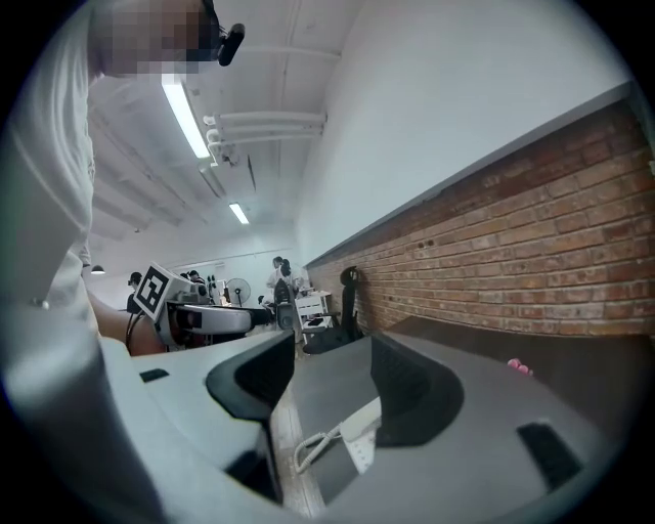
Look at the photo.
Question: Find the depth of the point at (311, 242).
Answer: 2840 millimeters from the camera.

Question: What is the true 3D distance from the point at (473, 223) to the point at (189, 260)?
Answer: Straight line: 5980 millimeters.

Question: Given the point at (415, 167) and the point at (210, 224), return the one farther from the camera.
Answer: The point at (210, 224) lies farther out.

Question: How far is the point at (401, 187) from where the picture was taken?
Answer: It's 717 millimeters away.

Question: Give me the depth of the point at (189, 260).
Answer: I'd estimate 3731 millimeters.

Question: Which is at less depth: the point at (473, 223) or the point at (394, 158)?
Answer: Going with the point at (473, 223).

